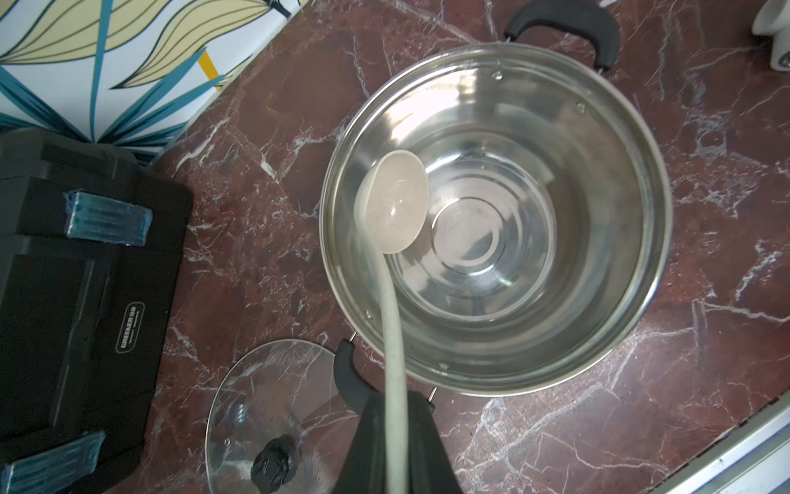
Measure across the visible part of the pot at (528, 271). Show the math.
True size ~ 25.9 cm
Edges: (324, 265), (660, 154)
Size in the image = sqrt((660 - 324)**2 + (265 - 154)**2) = 354 px
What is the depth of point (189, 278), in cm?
41.4
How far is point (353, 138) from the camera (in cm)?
25.3
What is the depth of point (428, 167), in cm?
33.1
